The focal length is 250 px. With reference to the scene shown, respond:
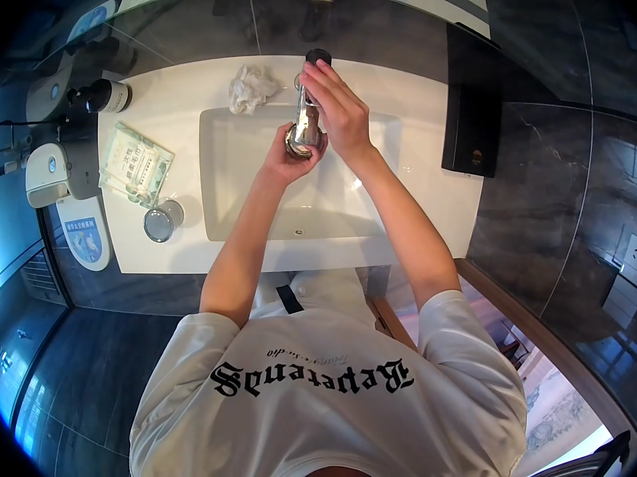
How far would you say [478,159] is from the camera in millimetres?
541

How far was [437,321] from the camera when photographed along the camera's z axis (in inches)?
11.80

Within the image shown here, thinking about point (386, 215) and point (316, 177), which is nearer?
point (386, 215)

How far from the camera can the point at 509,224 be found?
0.528 metres

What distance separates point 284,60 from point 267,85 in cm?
8.7

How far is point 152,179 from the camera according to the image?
0.469 m

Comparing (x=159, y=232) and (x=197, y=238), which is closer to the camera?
(x=159, y=232)

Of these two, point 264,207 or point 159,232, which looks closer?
point 264,207

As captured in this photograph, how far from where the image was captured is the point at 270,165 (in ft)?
1.410

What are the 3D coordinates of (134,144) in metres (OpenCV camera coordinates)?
(-0.440, -0.221, 0.424)

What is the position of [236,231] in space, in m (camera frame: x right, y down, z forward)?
(-0.135, -0.012, 0.387)

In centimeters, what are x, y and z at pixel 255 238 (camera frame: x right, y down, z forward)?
(-10.3, 0.0, 39.4)

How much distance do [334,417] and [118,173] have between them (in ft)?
2.179

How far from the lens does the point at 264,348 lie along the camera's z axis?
302 mm

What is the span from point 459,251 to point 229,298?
71.4cm

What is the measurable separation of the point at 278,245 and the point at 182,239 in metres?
0.252

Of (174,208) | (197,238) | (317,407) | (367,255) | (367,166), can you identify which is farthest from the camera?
(367,255)

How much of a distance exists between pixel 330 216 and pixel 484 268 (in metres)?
0.507

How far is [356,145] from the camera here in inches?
13.70

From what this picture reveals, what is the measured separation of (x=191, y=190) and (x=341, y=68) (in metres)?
0.444

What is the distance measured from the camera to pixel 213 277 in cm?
36.4

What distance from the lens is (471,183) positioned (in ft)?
2.047

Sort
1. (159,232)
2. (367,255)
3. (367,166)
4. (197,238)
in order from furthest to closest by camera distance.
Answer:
1. (367,255)
2. (197,238)
3. (159,232)
4. (367,166)
